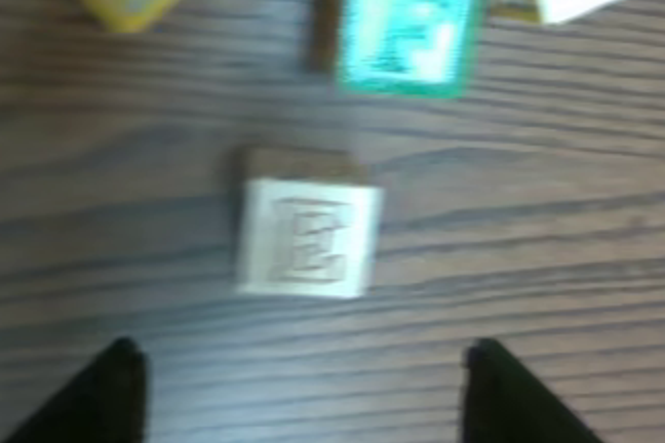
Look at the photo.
[request] If only the gripper can move, must it move right to line up with the green-print cube near (409, 3)?
[reply] Yes
[request] Determine whether a 0.035 m forward translation of the gripper moves the fingertips beyond the point level with the green-print cube near (409, 3).
[reply] No
